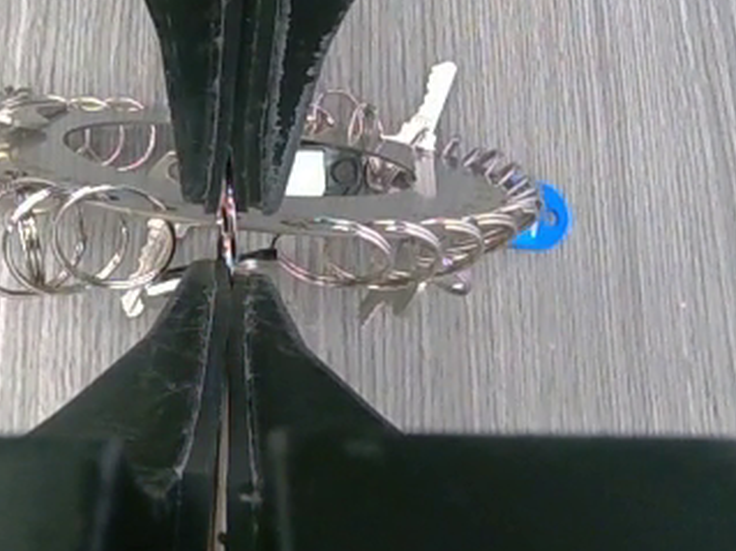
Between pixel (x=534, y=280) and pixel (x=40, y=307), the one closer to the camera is pixel (x=40, y=307).
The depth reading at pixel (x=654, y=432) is 308 millimetres.
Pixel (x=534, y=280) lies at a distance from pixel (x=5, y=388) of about 169 millimetres.
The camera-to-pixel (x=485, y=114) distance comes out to 307 millimetres.
